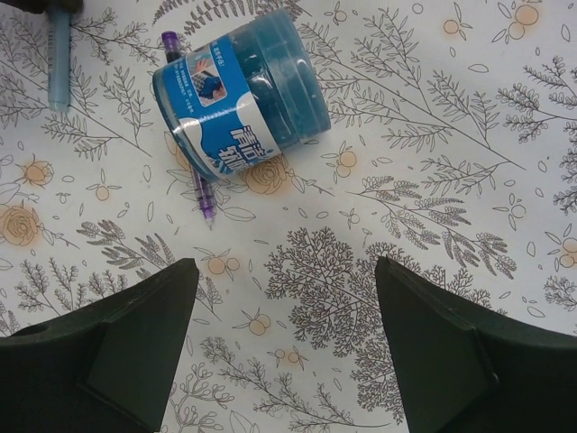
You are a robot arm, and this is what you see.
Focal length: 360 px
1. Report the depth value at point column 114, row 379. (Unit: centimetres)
Around 8.0 cm
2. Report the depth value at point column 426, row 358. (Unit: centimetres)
Around 9.4 cm
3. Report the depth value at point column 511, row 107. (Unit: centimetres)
Around 20.7 cm
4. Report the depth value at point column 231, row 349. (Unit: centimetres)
Around 23.1 cm
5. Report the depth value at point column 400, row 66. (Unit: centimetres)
Around 21.0 cm
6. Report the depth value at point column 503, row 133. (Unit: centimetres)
Around 20.8 cm
